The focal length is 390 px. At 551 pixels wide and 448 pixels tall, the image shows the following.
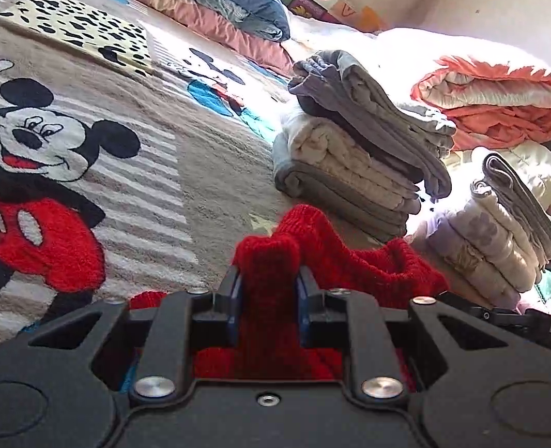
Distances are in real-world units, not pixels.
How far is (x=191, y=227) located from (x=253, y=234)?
77 mm

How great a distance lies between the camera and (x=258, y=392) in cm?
6.4

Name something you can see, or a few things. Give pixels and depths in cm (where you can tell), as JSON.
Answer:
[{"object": "rolled coral quilt", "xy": [495, 100], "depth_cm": 91.0}, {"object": "cartoon-mouse blanket", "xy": [25, 142], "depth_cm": 25.9}, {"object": "red knit garment", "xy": [350, 260]}]

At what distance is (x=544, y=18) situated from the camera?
46.90 inches

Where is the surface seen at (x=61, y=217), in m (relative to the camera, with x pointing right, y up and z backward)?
(-0.146, 0.002, -0.236)

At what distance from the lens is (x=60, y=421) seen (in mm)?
49

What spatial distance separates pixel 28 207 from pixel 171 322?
198 mm

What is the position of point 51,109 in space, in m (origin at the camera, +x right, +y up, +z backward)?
(-0.218, 0.106, -0.317)

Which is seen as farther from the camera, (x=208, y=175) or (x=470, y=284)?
(x=470, y=284)

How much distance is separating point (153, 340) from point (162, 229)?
230mm

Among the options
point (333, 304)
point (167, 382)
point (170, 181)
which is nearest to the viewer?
point (167, 382)

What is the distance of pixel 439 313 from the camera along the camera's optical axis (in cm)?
8.8

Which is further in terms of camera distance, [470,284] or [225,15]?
[225,15]

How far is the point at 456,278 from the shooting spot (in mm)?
587

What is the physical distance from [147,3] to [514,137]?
111.7 centimetres

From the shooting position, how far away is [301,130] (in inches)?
18.70

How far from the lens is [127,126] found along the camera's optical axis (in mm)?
379

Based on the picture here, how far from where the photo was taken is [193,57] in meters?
0.779
